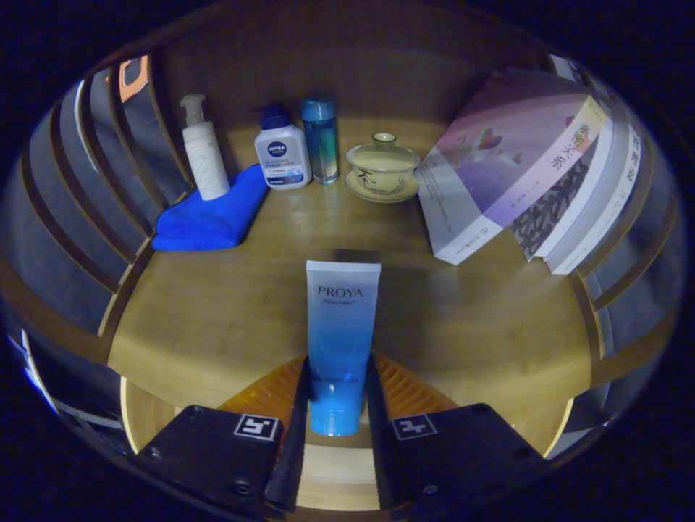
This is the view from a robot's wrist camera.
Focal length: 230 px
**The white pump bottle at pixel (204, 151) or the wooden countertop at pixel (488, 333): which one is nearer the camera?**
The wooden countertop.

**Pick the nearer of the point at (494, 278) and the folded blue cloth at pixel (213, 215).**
The point at (494, 278).

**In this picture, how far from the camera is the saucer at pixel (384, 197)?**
24.6 cm.

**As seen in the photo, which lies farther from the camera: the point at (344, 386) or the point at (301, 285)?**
The point at (301, 285).

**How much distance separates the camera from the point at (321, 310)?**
11.4 cm.

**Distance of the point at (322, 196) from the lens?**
27.5 cm.

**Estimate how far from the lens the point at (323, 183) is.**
29.0 cm.

